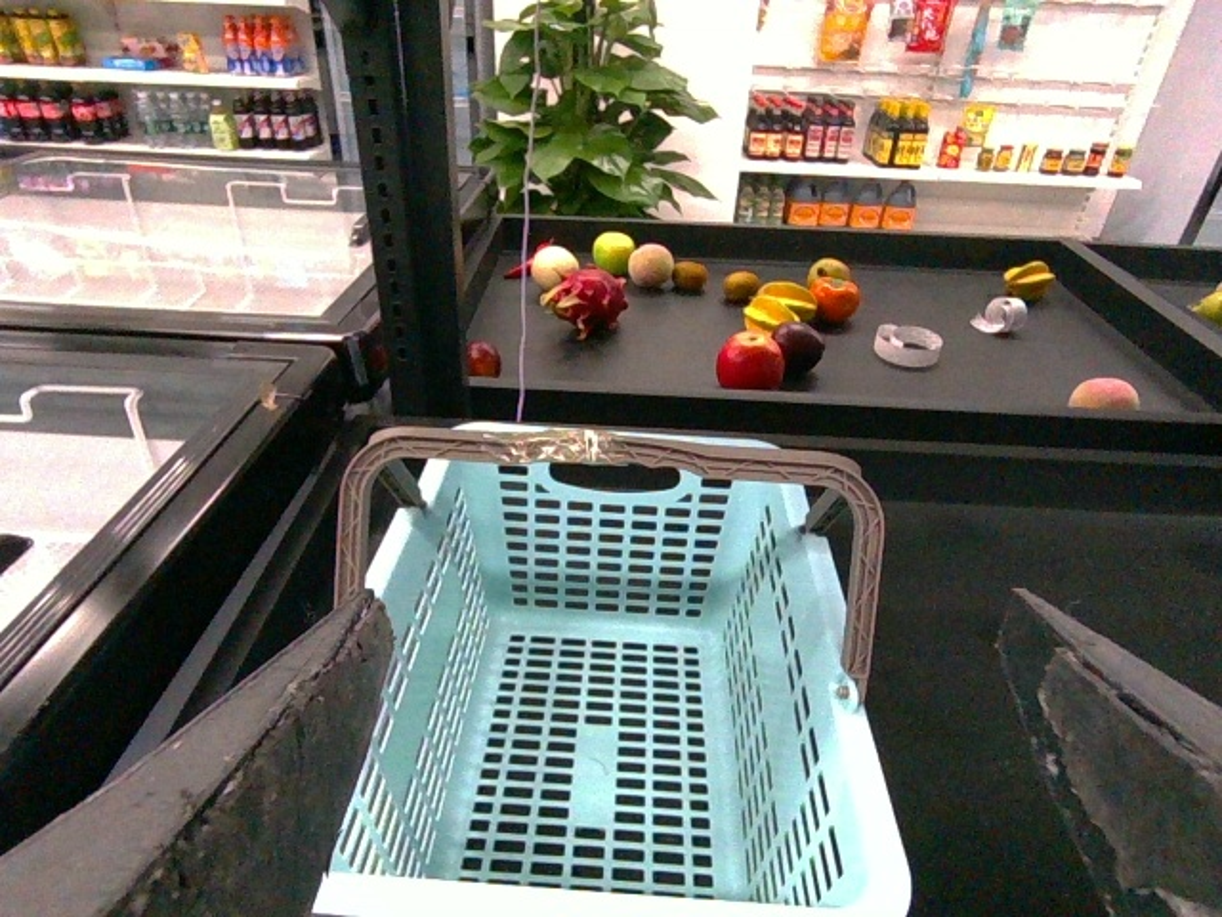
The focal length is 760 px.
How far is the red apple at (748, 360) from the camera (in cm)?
108.9
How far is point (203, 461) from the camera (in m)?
0.667
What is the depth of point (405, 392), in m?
0.893
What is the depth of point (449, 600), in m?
0.585
